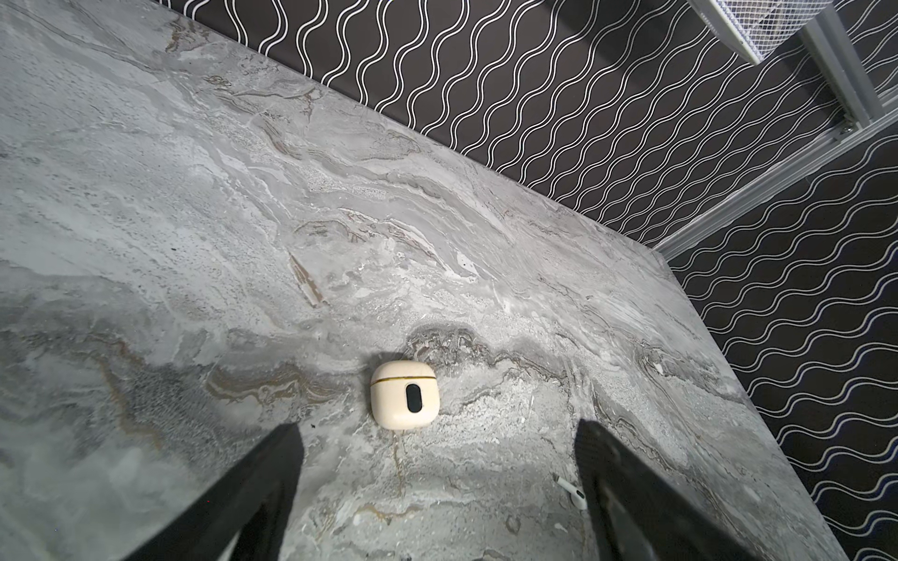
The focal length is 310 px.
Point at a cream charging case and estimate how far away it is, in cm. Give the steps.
Location: (403, 380)
Edges: (371, 397), (438, 392)
Apparent span = sqrt((438 - 371)**2 + (397 - 392)**2) = 67 px
Actual span ~ 5.0 cm
Distance from the camera = focal length * actual span / apparent span = 310 * 5.0 / 67 = 23.1 cm
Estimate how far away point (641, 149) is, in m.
0.614
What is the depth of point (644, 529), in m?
0.067
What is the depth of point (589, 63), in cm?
48.8
